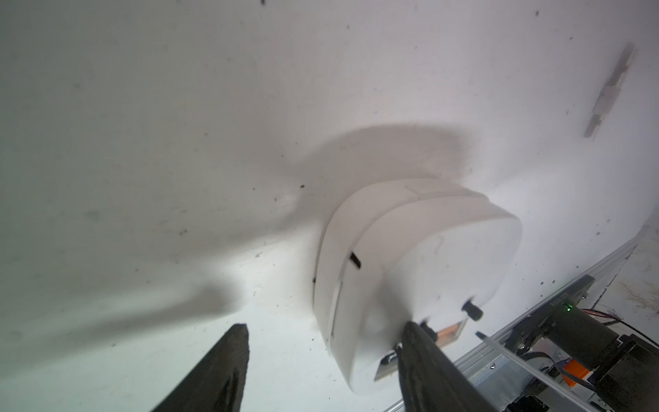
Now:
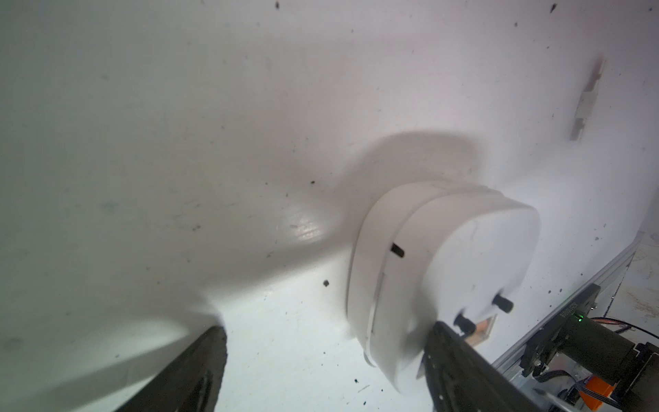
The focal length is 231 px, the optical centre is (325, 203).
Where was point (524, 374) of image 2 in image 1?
[510, 357]
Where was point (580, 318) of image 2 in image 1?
[569, 308]
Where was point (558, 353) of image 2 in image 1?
[543, 338]
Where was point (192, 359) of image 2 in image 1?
on the gripper
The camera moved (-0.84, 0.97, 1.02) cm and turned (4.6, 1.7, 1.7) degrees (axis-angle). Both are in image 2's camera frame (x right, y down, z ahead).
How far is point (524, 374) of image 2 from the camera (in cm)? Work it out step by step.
Same point in image 1: (510, 357)
Lens distortion: small, but non-square pixels can throw off triangulation
Estimated depth ~ 34.2 cm
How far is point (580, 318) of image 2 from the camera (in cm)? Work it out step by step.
Same point in image 1: (569, 308)
Lens distortion: small, but non-square pixels can throw off triangulation
Estimated depth ~ 34.3 cm
